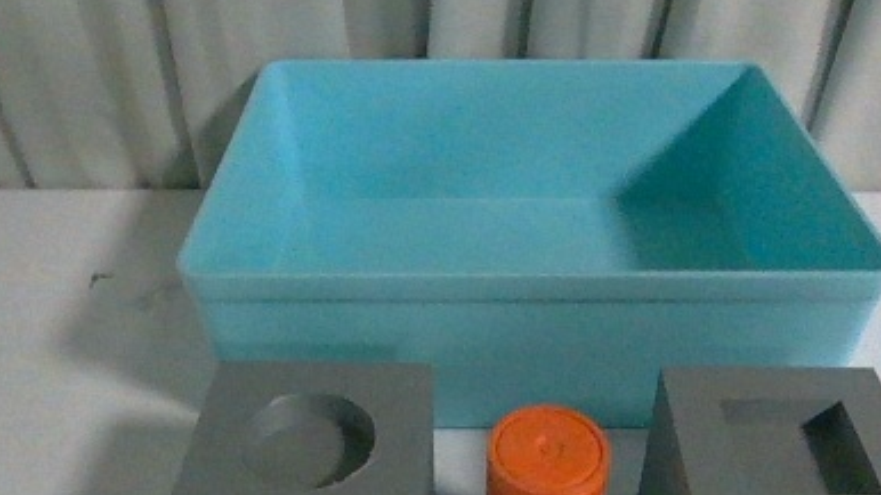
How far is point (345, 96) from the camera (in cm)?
55.4
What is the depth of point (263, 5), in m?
0.544
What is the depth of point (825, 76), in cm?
59.8
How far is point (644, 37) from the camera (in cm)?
57.9
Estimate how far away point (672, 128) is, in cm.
58.1
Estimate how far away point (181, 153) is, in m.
0.635
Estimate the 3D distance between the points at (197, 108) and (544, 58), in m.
0.234
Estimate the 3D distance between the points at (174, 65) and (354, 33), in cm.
12.0
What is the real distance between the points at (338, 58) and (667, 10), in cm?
21.5
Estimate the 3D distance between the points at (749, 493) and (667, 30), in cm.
35.3
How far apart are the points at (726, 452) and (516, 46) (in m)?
0.334
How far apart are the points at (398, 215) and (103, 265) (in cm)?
19.8
